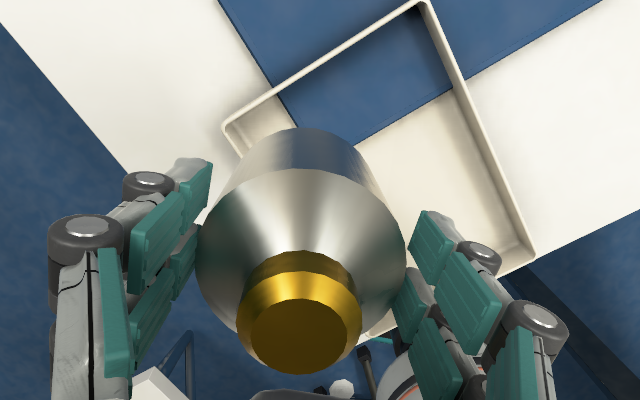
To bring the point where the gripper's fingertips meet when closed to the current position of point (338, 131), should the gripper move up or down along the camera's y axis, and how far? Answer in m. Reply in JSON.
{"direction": "up", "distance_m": 0.085}

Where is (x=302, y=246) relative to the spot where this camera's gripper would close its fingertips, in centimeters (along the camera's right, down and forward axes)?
(-0.1, -0.5, -1.8)

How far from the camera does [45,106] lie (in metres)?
1.060

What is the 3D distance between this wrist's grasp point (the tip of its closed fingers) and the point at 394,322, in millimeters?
304

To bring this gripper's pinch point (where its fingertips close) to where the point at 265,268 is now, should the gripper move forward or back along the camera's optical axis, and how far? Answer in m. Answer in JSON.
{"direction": "back", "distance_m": 0.024}

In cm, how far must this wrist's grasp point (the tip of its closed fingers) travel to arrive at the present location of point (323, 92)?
22.4

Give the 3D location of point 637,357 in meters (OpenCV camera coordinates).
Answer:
(1.247, 0.619, 1.479)

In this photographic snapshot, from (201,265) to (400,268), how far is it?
0.264 feet

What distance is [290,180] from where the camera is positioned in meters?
0.138

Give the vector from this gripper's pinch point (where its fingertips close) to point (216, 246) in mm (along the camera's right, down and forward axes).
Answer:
(-34, -3, -5)

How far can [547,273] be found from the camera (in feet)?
4.326

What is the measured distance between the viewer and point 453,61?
1.019ft

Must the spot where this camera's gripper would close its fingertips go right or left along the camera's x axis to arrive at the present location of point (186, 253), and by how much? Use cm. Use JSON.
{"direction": "left", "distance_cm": 4.4}

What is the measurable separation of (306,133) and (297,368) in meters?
0.117

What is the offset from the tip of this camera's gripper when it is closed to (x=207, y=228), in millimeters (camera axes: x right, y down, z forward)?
(-39, -10, -2)

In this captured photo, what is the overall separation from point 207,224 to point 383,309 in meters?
0.081

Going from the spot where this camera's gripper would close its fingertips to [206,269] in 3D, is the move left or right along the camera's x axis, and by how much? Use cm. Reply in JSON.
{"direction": "left", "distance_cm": 4.0}

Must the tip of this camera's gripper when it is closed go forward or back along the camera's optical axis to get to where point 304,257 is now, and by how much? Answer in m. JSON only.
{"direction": "back", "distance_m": 0.023}

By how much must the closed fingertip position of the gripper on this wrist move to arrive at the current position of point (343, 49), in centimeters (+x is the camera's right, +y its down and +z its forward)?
(2.4, -14.3, 15.7)

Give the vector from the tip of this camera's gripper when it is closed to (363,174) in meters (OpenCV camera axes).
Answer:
(0.024, -0.032, 0.016)
